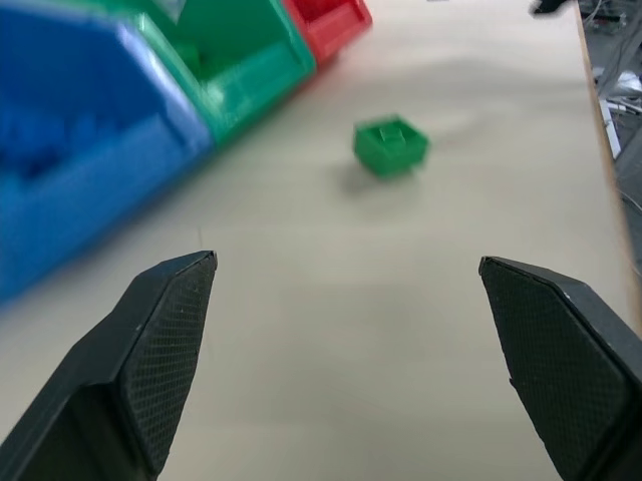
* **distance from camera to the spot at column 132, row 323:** 6.4 cm
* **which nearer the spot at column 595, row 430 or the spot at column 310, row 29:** The spot at column 595, row 430
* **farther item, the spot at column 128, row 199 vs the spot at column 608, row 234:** The spot at column 608, row 234
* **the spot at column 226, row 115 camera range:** 21.5 cm
